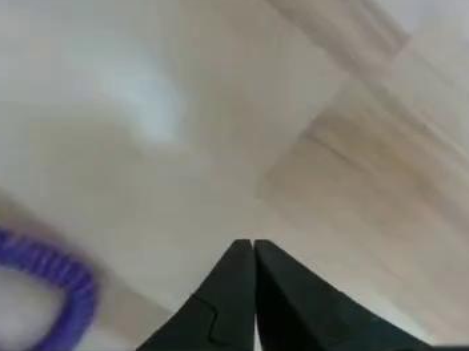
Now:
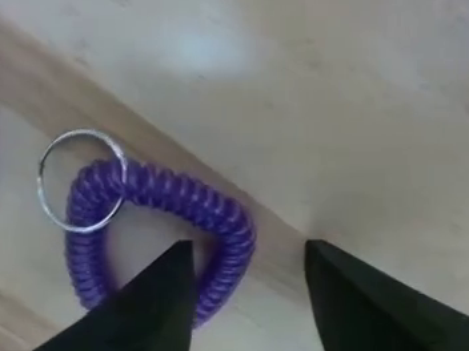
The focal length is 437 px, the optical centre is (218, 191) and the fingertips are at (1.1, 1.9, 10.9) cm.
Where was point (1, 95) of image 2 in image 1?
out of view
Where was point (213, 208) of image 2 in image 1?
[62, 268]
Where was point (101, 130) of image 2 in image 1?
out of view
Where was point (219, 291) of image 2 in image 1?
[66, 338]
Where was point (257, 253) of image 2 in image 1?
[101, 306]
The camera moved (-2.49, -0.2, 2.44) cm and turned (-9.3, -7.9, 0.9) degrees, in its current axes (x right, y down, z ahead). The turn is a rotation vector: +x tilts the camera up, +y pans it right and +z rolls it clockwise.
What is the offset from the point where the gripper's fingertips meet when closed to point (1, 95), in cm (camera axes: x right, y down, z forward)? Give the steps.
In image 1: out of view, so can't triangulate
Estimated depth ~ 9.9 cm
Right of the camera = (x - centre x) * depth / focal length = (1 - 218) * 9.9 / 437 = -4.9 cm
Down from the camera = (y - centre y) * depth / focal length = (95 - 191) * 9.9 / 437 = -2.2 cm
From the fingertips = (right, down, depth) - fingertips = (-4.9, -2.2, 9.9) - (1.1, 1.9, 10.9) = (-6.0, -4.1, -1.0) cm
Would the fingertips close on that exact spot? no
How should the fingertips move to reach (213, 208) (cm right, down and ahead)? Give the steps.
In image 1: (62, 268)
Lens distortion: small
With the camera's turn undone = (62, 268) rotated by (9.3, 7.9, -0.9) degrees = (130, 197)
Disparity in x = 130 - 213 = -83 px
Pixels from centre = 130 - 218 = -88 px
Depth = (focal length * move right - pixels from centre * move ahead) / disparity = (437 * (-2.49) - (-88) * 2.44) / (-83) = (-1088.13 - (-214.72)) / (-83) = -873.41 / (-83) = 10.5 cm
Right of the camera = (x - centre x) * depth / focal length = (213 - 218) * 10.5 / 437 = -0.1 cm
Down from the camera = (y - centre y) * depth / focal length = (208 - 191) * 10.5 / 437 = 0.4 cm
From the fingertips = (right, down, depth) - fingertips = (-0.1, 0.4, 10.5) - (1.1, 1.9, 10.9) = (-1.2, -1.5, -0.4) cm
Would the fingertips close on that exact spot? maybe
